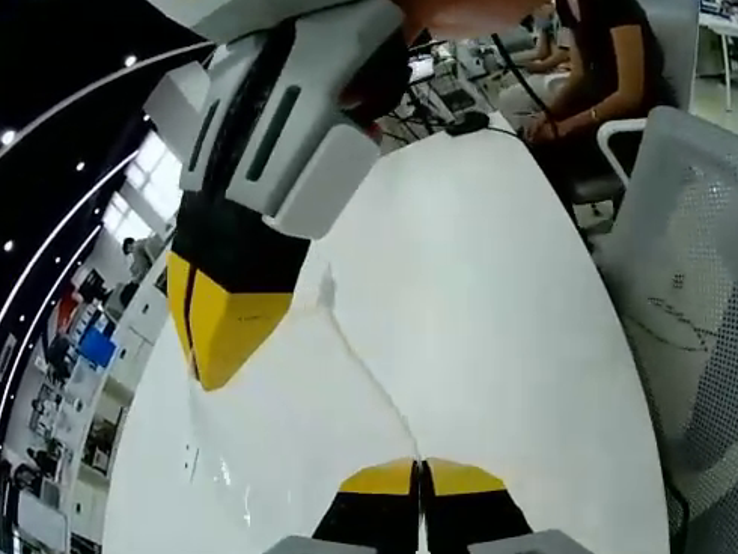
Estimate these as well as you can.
> For my depth test, please say which of point (428, 231) and point (193, 282) is the farther object.
It would be point (428, 231).
> Of point (523, 244) and point (341, 173), which one is farther from the camera?
Point (523, 244), it's more distant.
> What distance is point (365, 157) from the camera at? (in inches)
Looks like 2.9 in.
> quick q: point (434, 321) under 10 in from the cam?
no
> i need the depth for point (303, 226)
(in inches)
Close to 3.1 in.
> how far is point (365, 157) from point (434, 321) in real life
(in inches)
Straight line: 10.7 in.
> Straight-line distance, point (523, 244) to point (428, 231)? (in inches)
About 5.7 in apart.
